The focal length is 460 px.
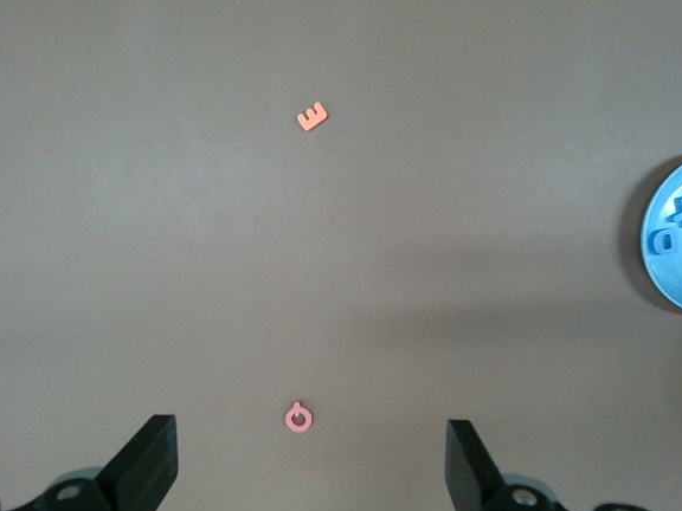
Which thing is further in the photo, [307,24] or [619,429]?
[619,429]

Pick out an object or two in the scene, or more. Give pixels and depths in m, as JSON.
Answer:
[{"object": "table", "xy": [311, 438], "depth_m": 0.579}]

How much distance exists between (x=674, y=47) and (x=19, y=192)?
31.29 inches

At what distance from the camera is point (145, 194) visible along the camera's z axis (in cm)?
55.3

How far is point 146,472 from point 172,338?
47.2 centimetres

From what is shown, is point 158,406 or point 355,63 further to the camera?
point 158,406

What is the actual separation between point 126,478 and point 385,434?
50.7 cm

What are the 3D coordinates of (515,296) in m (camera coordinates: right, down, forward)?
(0.215, 0.050, 0.562)

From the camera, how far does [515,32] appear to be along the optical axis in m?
0.536

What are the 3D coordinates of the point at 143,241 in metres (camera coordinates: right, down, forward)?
(-0.240, -0.017, 0.559)

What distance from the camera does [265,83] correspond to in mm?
542

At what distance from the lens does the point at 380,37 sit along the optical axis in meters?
0.537

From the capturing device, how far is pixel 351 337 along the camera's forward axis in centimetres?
56.7

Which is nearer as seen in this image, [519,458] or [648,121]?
[648,121]

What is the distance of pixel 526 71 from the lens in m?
0.539

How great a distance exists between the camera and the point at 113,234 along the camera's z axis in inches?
21.96

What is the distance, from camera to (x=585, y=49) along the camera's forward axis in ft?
1.761

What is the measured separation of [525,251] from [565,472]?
11.59 inches
